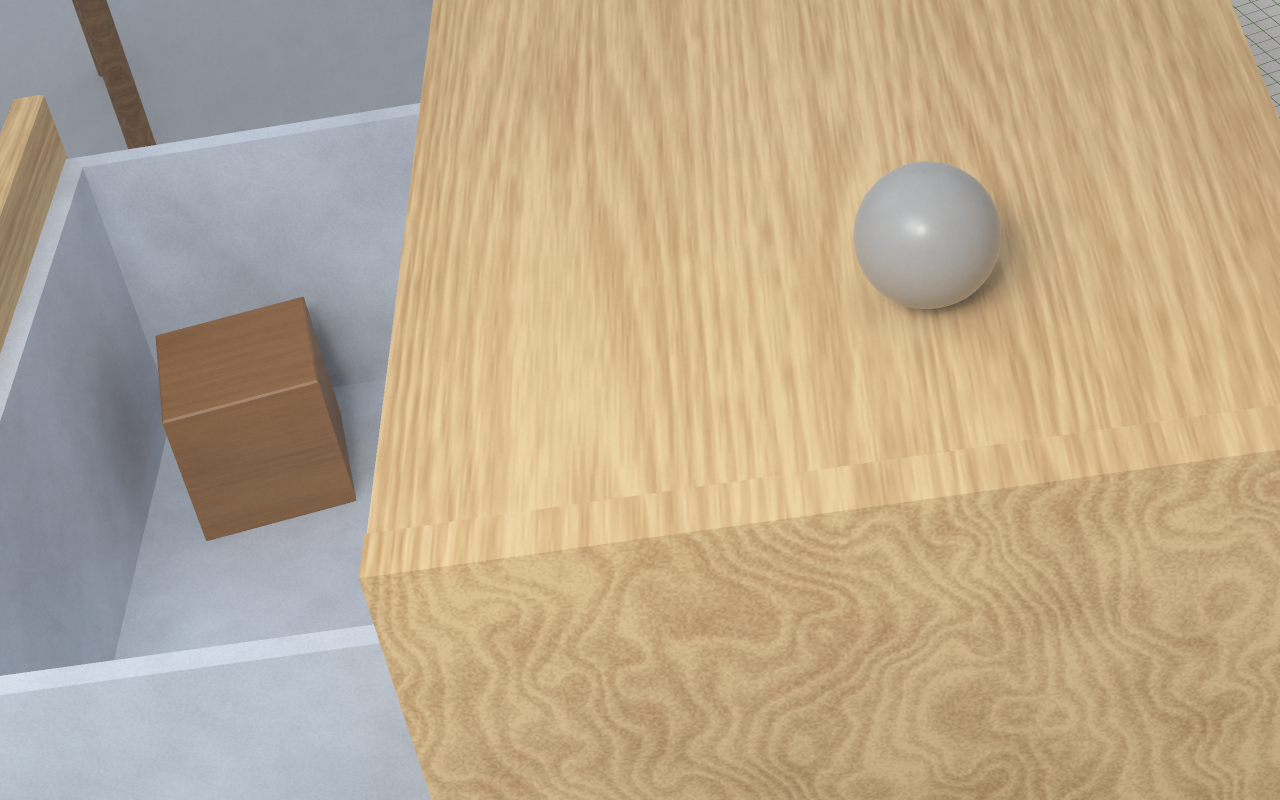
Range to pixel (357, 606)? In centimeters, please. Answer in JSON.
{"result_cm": 86.9}

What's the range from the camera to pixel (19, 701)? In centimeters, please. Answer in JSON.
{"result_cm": 68.7}

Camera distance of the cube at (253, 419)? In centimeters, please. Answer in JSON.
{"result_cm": 88.5}

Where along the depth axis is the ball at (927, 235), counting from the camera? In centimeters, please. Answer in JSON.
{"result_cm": 64.4}

